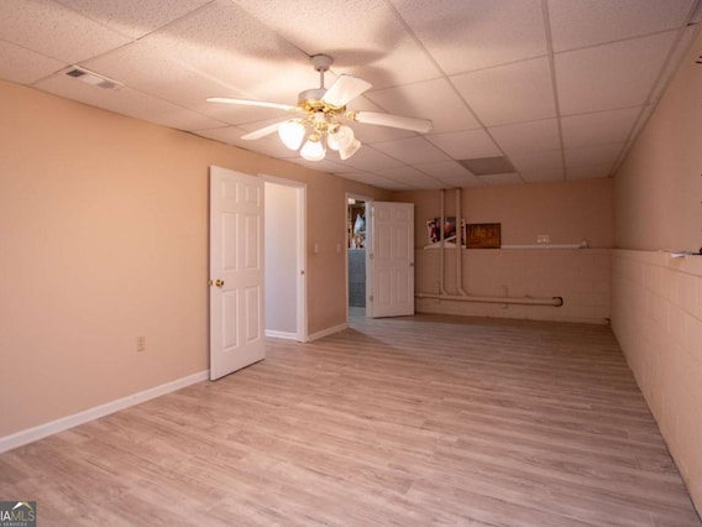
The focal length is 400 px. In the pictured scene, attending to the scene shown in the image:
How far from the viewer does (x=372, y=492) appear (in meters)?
2.03

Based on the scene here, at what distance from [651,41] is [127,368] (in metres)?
4.09

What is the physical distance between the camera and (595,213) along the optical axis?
6.21 meters

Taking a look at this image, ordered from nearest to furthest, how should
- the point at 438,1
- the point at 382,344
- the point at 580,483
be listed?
1. the point at 438,1
2. the point at 580,483
3. the point at 382,344

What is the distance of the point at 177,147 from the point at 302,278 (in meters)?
2.26

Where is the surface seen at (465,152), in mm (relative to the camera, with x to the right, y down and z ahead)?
(1281, -1239, 4449)

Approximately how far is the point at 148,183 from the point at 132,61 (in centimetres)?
128

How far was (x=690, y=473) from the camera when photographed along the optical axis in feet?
6.40

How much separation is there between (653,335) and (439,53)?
8.17ft

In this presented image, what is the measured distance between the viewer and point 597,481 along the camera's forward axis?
2.08m

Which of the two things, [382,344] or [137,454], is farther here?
[382,344]

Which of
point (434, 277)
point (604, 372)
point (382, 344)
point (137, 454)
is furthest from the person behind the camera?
point (434, 277)

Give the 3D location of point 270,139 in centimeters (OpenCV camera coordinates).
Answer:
(-79, -121, 389)

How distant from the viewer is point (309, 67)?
234cm

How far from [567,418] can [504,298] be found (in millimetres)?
4135

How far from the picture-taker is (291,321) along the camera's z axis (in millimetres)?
5446

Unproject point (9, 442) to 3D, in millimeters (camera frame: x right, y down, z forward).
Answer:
(-2143, 1120, 2521)

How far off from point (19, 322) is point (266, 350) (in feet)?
8.59

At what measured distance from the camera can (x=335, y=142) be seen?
2493 millimetres

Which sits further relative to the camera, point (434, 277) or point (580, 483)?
point (434, 277)

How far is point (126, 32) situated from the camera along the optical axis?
198 centimetres

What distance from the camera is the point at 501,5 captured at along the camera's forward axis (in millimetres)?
1761

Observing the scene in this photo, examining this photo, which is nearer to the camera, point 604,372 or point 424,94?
point 424,94
